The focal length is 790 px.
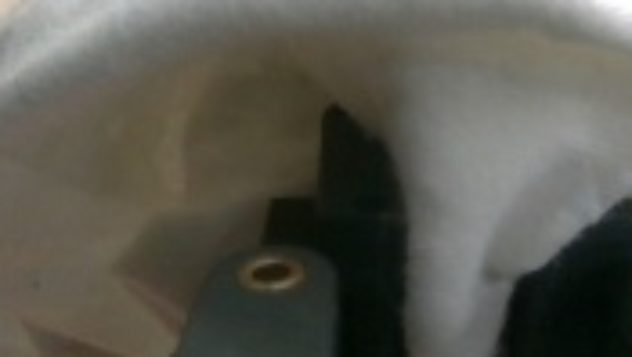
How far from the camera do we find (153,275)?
0.341 feet

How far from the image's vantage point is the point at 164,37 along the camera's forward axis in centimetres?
8.7

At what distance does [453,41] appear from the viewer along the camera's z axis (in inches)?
3.28

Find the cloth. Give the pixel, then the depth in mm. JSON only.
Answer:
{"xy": [489, 109], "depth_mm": 84}

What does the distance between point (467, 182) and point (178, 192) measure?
38mm

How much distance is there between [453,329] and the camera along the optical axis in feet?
0.289

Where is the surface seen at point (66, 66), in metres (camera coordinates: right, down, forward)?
(-0.027, -0.012, 0.090)

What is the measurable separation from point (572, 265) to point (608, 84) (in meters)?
0.020

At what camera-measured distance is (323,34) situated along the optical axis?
0.277 feet

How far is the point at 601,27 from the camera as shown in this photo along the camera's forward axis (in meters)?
0.078

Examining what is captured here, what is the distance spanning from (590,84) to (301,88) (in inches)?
1.32

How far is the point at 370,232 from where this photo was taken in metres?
0.083

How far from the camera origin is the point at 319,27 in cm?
8.4

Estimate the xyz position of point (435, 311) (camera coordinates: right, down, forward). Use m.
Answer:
(0.014, 0.015, 0.087)

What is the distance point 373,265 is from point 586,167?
0.085 feet
